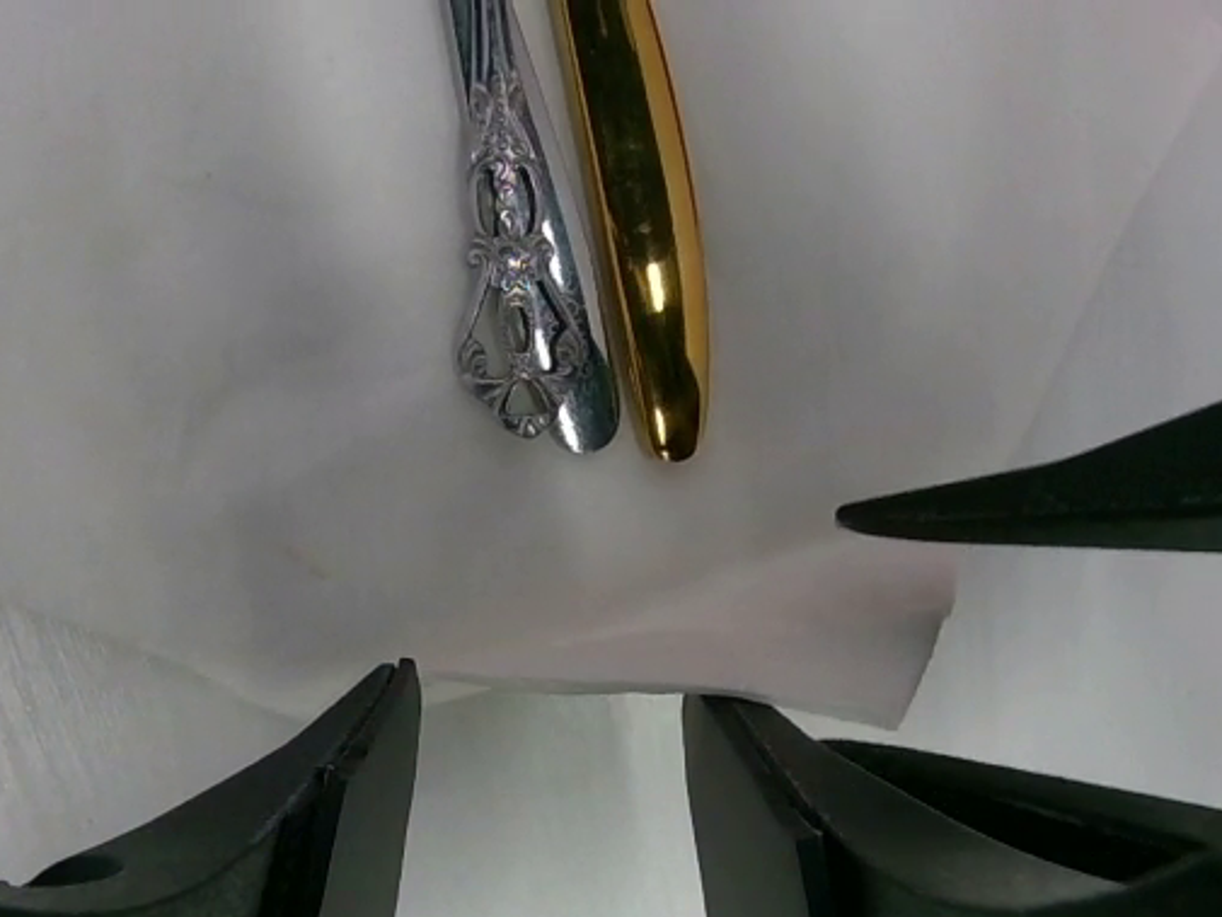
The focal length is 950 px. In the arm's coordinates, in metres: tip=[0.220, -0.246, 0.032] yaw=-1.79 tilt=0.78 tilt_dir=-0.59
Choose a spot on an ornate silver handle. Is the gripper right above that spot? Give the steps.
Ornate silver handle: at (528, 352)
Spot straight below the gripper: (513, 673)
Offset right in the picture ≈ 0.002 m
Offset up in the picture ≈ 0.055 m
Picture right, in the arm's axes = (cos(yaw), sin(yaw)) = (cos(-1.79), sin(-1.79)) = (-0.217, -0.976)
Picture up, in the arm's axes = (-sin(yaw), cos(yaw)) = (0.976, -0.217)
Move = offset right * picture right + offset up * picture up = 0.002 * (-0.217, -0.976) + 0.055 * (0.976, -0.217) = (0.053, -0.014) m
Target = tip + move = (0.220, -0.246) + (0.053, -0.014) = (0.273, -0.260) m
Length of the move = sqrt(0.053^2 + (-0.014)^2) = 0.055 m
Lined up (within 0.02 m)? 0.055 >= 0.02, so no
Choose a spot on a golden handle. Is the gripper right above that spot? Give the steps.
Golden handle: at (608, 37)
Spot straight below the gripper: (513, 673)
Offset right in the picture ≈ 0.014 m
Offset up in the picture ≈ 0.103 m
Picture right, in the arm's axes = (cos(yaw), sin(yaw)) = (cos(-1.79), sin(-1.79)) = (-0.217, -0.976)
Picture up, in the arm's axes = (-sin(yaw), cos(yaw)) = (0.976, -0.217)
Move = offset right * picture right + offset up * picture up = 0.014 * (-0.217, -0.976) + 0.103 * (0.976, -0.217) = (0.097, -0.036) m
Target = tip + move = (0.220, -0.246) + (0.097, -0.036) = (0.317, -0.282) m
Length of the move = sqrt(0.097^2 + (-0.036)^2) = 0.103 m
Lined up (within 0.02 m)? 0.103 >= 0.02, so no
